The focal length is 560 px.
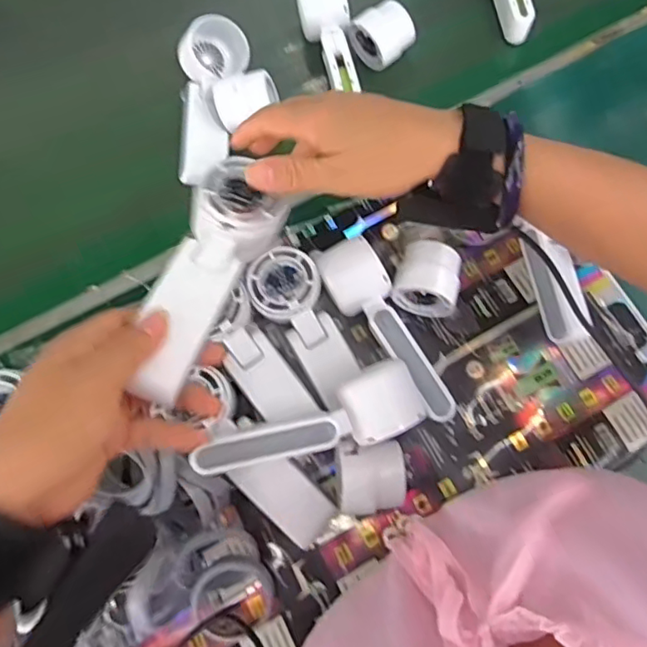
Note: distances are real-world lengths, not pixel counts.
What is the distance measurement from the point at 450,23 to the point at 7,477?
0.624m

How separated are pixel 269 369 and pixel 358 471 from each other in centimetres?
10.6

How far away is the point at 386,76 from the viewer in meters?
0.583

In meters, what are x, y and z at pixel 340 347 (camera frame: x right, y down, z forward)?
(0.015, 0.018, 0.470)

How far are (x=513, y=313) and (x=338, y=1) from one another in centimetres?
35.4

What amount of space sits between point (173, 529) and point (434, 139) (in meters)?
0.343

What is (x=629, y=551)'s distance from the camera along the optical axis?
0.257 meters

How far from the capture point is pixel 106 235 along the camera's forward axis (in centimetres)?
97.2

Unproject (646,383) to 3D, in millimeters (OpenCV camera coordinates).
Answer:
(280, 51, 473)

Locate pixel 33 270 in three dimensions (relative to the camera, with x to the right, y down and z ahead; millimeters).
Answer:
(-450, -88, 924)

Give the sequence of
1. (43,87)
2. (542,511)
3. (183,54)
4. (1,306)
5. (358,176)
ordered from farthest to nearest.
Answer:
(1,306) → (43,87) → (183,54) → (358,176) → (542,511)

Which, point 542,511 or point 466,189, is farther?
point 466,189

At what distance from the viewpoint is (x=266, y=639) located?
44.6 centimetres

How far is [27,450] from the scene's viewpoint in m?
0.257

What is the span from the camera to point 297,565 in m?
0.466

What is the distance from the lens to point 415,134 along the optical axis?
31.4 cm

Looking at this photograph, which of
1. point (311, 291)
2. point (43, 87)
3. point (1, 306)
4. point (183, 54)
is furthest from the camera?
point (1, 306)

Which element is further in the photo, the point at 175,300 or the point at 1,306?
the point at 1,306

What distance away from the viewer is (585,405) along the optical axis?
47.1 cm

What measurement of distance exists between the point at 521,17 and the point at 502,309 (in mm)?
310

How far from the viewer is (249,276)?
458 millimetres

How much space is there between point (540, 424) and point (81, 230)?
2.573ft

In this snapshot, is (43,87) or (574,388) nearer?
(574,388)
